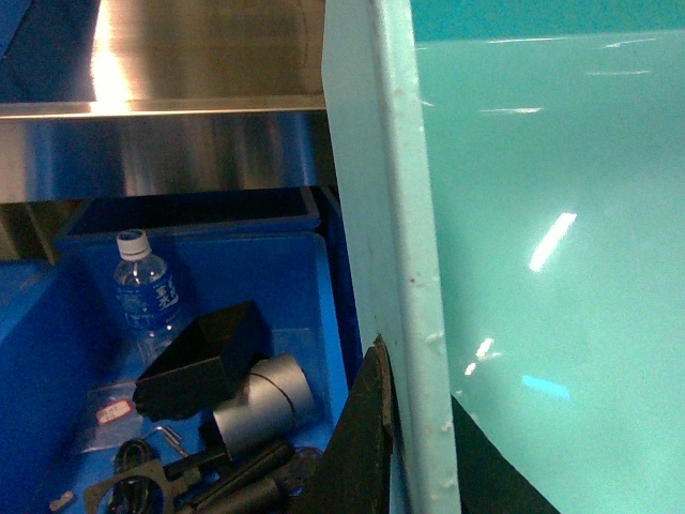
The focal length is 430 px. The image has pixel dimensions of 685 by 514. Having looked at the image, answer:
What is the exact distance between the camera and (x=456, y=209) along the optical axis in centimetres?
16.1

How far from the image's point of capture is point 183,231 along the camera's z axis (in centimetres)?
56.9

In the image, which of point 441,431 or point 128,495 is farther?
point 128,495

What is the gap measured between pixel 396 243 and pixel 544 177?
0.417 feet

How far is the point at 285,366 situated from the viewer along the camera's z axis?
0.482 metres

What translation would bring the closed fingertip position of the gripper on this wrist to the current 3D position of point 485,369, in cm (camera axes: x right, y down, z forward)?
(3.9, 1.3, 5.4)

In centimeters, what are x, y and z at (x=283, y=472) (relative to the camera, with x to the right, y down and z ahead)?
(-6.8, 20.5, 43.5)

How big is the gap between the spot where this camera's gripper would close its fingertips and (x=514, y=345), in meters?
0.076

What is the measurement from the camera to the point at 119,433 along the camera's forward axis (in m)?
0.501

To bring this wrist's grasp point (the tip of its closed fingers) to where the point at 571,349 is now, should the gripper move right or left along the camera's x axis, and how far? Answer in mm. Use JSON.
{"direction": "right", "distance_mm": 73}

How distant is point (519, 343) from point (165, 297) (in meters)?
0.457

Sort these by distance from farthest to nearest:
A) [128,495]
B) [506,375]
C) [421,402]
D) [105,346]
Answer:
[105,346] > [128,495] > [506,375] > [421,402]

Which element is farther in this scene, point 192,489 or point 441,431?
point 192,489

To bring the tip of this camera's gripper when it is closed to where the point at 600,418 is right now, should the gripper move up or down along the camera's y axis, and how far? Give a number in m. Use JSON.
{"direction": "down", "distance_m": 0.032}

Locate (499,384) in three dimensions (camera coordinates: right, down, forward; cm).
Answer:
(5.3, 4.1, 15.5)

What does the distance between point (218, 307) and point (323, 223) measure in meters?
0.193

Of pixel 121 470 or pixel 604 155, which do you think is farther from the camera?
pixel 121 470

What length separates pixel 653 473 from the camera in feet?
0.508

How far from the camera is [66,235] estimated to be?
1.828 feet

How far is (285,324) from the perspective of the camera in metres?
0.642

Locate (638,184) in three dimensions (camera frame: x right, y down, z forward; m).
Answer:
(0.114, -0.034, 0.172)

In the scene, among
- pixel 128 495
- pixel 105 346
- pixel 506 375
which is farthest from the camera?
pixel 105 346

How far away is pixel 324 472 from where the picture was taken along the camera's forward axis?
6.4 centimetres

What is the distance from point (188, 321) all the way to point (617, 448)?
1.670 feet

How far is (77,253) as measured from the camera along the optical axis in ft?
1.799

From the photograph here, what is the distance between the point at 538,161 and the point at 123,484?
0.471m

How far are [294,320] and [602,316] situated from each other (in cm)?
51.1
